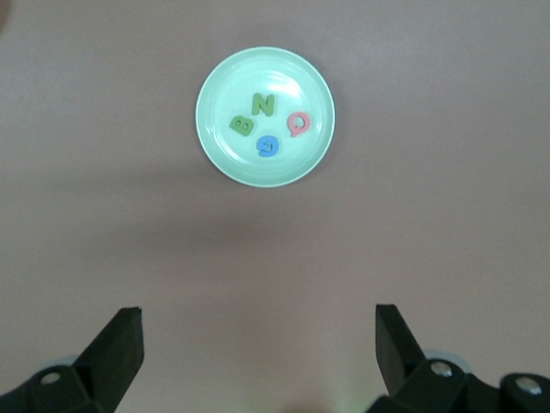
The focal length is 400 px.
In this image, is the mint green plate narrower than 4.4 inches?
No
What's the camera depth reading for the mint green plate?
22.9 inches
